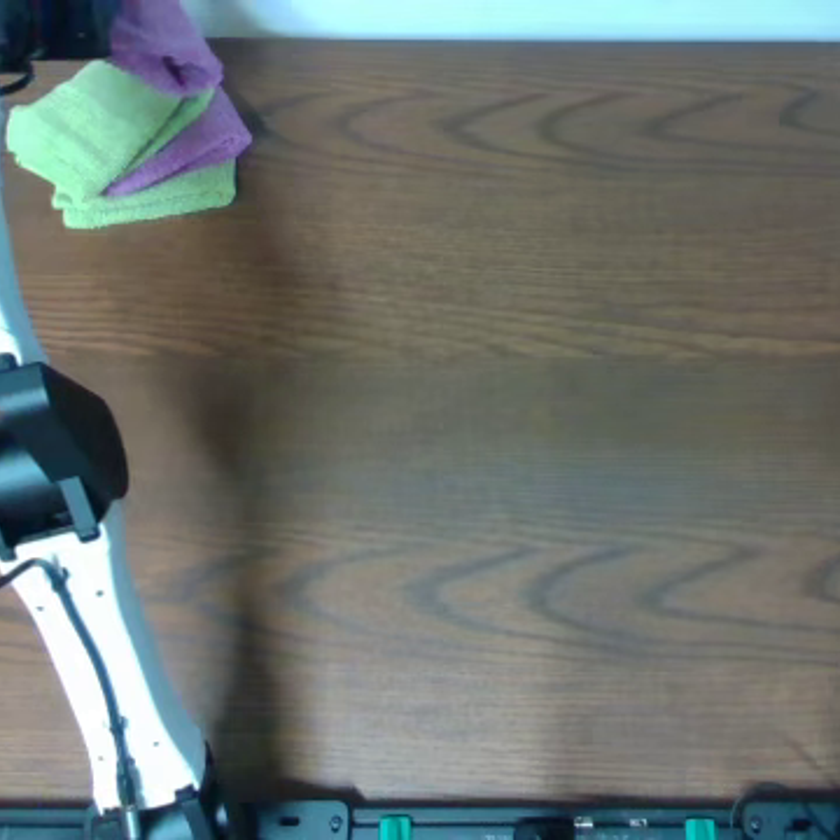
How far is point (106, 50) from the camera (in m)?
0.729
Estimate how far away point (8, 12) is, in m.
0.663
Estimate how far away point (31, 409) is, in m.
0.531
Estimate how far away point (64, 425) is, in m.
0.545
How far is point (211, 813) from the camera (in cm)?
68.9
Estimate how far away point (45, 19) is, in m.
0.698
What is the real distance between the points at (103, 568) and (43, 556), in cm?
3.3
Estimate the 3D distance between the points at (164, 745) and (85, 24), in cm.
48.1
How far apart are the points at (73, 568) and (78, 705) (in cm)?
9.3
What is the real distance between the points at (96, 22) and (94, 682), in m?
0.436
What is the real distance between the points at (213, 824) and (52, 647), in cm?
16.1
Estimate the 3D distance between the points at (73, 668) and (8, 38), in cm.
37.4
